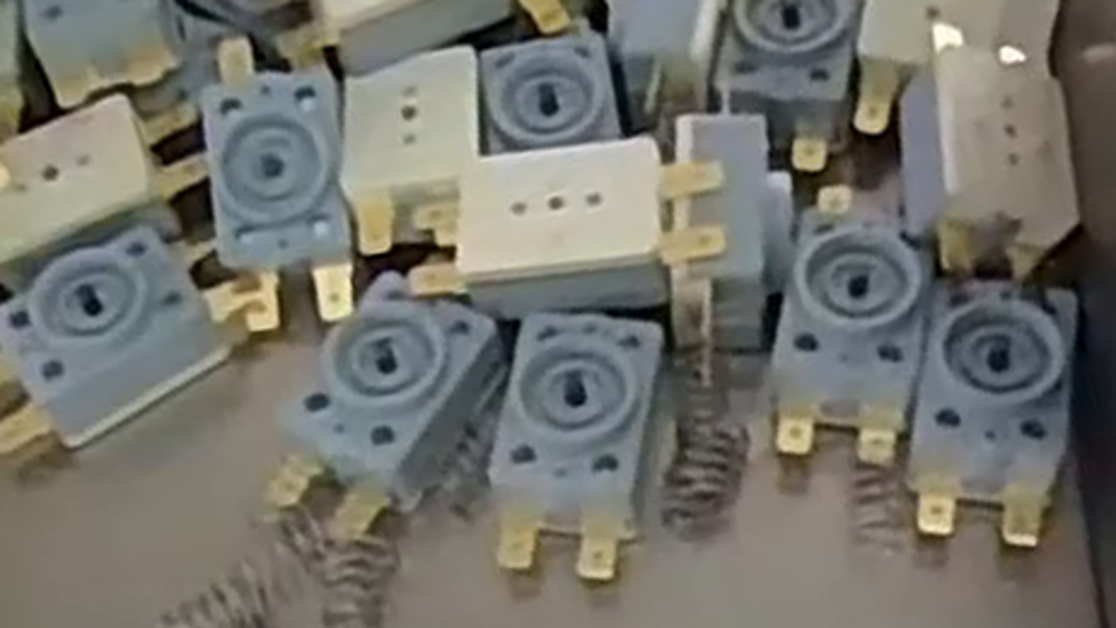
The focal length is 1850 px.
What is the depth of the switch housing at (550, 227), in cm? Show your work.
Endpoints: (412, 272), (724, 250)
Physical span ≈ 5.8 cm
Span in pixels = √((724 - 412)² + (272 - 250)²) = 313 px
Depth = focal length × physical span / span in pixels = 1850 × 5.8 / 313 = 34.3 cm
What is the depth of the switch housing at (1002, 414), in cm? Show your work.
Endpoints: (979, 280), (949, 537)
Physical span ≈ 4.7 cm
Span in pixels = √((979 - 949)² + (537 - 280)²) = 259 px
Depth = focal length × physical span / span in pixels = 1850 × 4.7 / 259 = 33.6 cm
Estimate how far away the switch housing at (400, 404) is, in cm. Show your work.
Endpoints: (450, 298), (333, 528)
Physical span ≈ 4.8 cm
Span in pixels = √((450 - 333)² + (528 - 298)²) = 258 px
Depth = focal length × physical span / span in pixels = 1850 × 4.8 / 258 = 34.4 cm
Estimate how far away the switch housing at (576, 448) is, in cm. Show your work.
Endpoints: (624, 318), (579, 579)
Physical span ≈ 4.8 cm
Span in pixels = √((624 - 579)² + (579 - 318)²) = 265 px
Depth = focal length × physical span / span in pixels = 1850 × 4.8 / 265 = 33.5 cm
